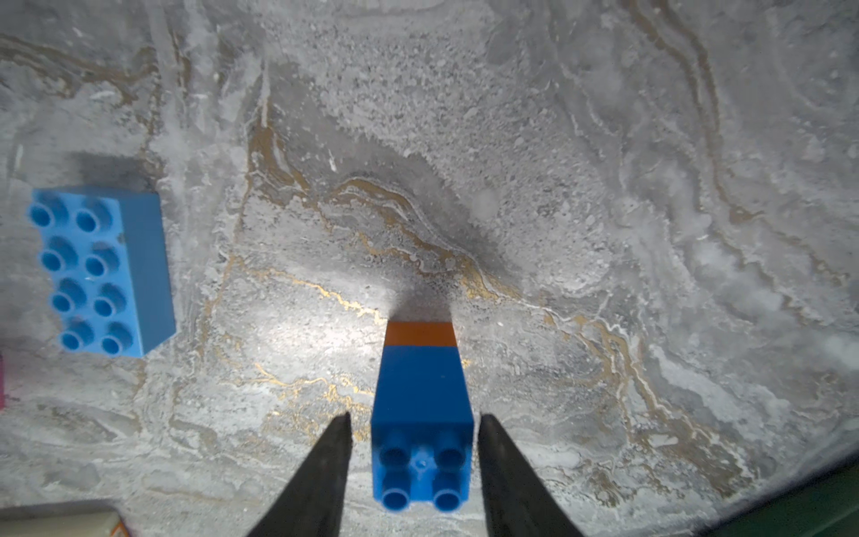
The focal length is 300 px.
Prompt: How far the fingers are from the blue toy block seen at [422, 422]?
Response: 0.8 cm.

